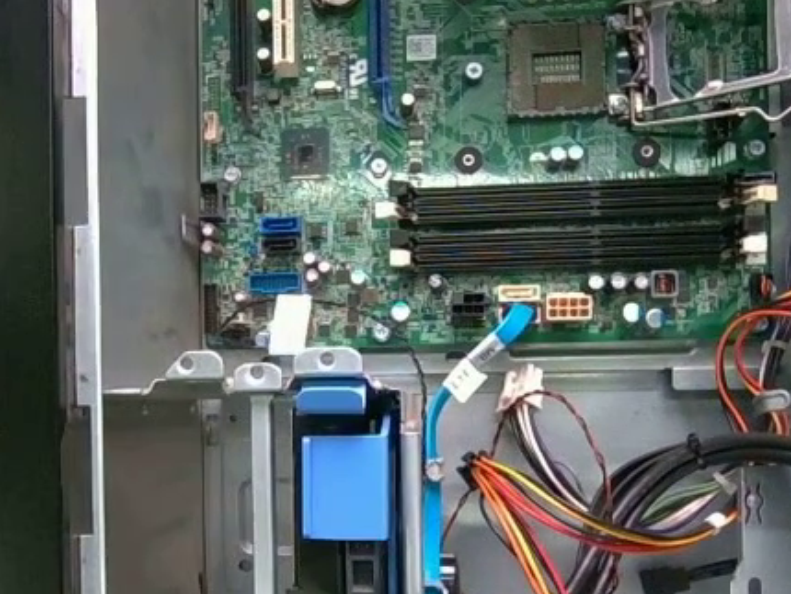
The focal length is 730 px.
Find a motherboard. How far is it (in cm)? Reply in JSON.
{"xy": [440, 146], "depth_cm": 31.6}
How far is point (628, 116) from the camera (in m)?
0.304
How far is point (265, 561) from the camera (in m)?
0.186
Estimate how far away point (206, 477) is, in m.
0.343
